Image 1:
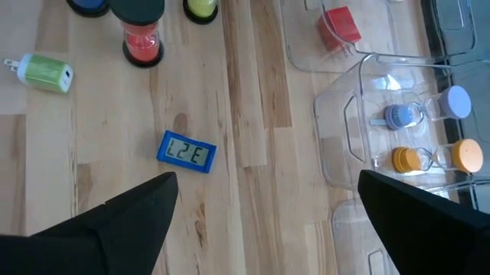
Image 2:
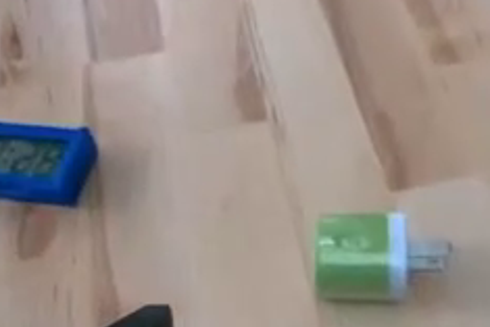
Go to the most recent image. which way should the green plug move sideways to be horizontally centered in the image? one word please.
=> left
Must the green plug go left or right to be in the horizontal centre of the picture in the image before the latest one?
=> right
